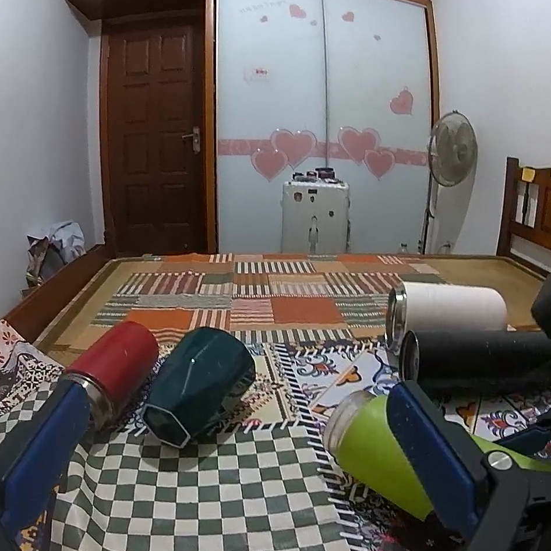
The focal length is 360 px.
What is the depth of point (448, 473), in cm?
6.9
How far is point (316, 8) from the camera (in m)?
1.773
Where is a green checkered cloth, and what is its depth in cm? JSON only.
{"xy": [203, 517], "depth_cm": 19.2}
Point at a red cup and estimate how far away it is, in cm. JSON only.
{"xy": [113, 366], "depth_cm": 28.0}
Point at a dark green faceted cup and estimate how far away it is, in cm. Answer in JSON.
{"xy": [200, 392], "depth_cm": 24.8}
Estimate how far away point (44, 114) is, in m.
1.801
